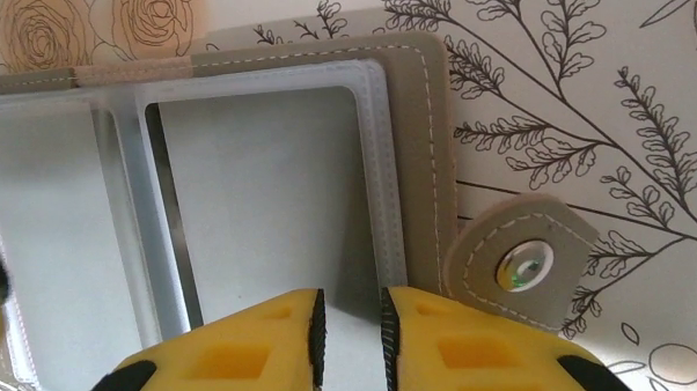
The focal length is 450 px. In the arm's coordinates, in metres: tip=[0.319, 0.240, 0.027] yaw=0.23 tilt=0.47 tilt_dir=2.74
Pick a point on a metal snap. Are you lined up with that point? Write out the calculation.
Metal snap: pixel (526, 264)
Spot straight below the gripper: (367, 289)
Error right in the image ≈ 0.033 m
Error up in the image ≈ 0.010 m
Image right, in the arm's axes = (cos(yaw), sin(yaw)) = (cos(0.23), sin(0.23)) = (0.974, 0.228)
Image up, in the arm's axes = (-sin(yaw), cos(yaw)) = (-0.228, 0.974)
Move = error right · image right + error up · image up = 0.033 · (0.974, 0.228) + 0.010 · (-0.228, 0.974) = (0.030, 0.017) m
Goal = tip + move = (0.319, 0.240) + (0.030, 0.017) = (0.349, 0.257) m
Length of the move = √(0.030² + 0.017²) = 0.034 m
Lined up (within 0.02 m)? 0.034 ≥ 0.02, so no
